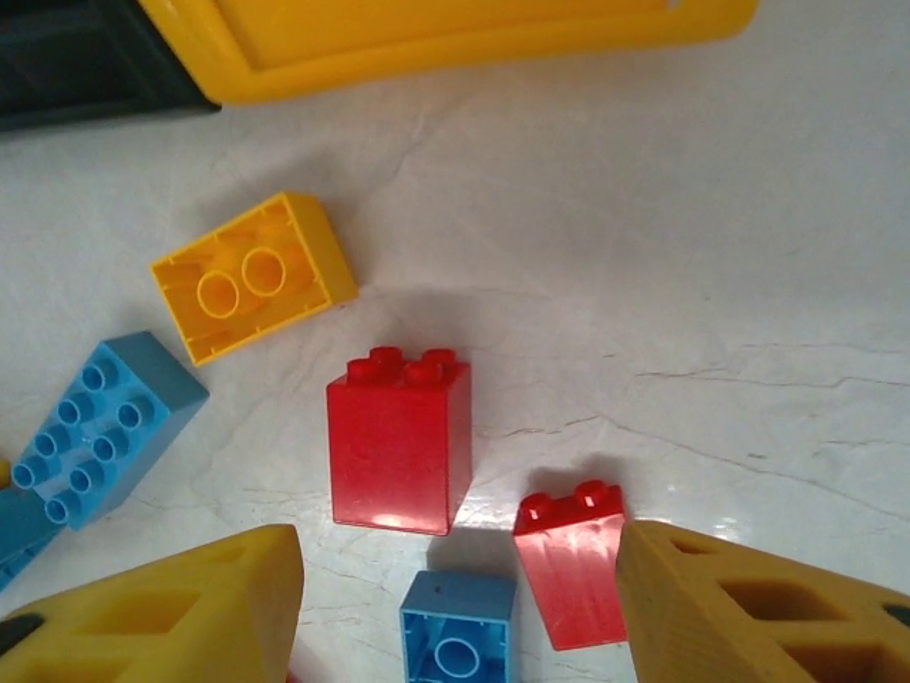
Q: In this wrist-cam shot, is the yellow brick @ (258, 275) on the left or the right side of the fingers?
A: left
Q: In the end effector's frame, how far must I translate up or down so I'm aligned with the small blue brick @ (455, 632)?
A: down by 7.1 cm
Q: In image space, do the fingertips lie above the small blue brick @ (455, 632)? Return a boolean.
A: true
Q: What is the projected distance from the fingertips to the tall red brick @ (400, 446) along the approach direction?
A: 4.6 cm
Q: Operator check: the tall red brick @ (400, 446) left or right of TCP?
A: left
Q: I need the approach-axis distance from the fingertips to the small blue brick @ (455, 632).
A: 3.8 cm
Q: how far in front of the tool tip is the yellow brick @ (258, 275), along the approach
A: 7.6 cm
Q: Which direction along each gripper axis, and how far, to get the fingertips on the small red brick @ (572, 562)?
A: right by 3.2 cm, then down by 4.8 cm, then forward by 4.2 cm
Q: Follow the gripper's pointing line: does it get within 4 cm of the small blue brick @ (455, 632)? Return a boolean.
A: false
